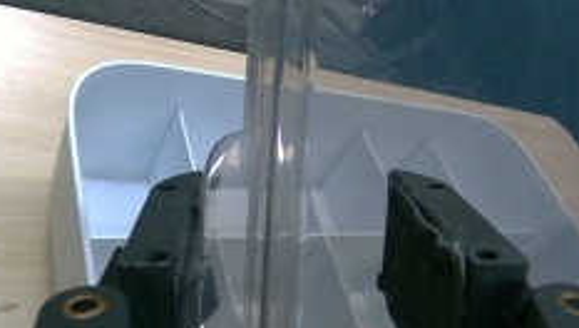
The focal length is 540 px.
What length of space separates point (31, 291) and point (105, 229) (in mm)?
47

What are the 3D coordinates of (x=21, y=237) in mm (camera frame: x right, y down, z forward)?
(-127, 35, 246)

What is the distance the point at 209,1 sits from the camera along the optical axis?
166.2cm

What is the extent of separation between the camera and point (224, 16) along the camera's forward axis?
165.0 cm

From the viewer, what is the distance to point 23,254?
24.2 cm

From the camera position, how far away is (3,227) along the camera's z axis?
245 millimetres

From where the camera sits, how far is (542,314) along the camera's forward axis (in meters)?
0.07

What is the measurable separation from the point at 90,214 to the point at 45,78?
99 millimetres

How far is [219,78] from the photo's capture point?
26.3 centimetres

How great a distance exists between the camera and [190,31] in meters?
1.52

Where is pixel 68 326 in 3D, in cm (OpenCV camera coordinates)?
(-2.6, 1.9, 6.1)

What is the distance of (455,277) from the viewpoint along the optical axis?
0.245 feet

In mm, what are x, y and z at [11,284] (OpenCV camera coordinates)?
(-125, 54, 232)

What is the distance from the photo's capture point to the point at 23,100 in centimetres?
29.3
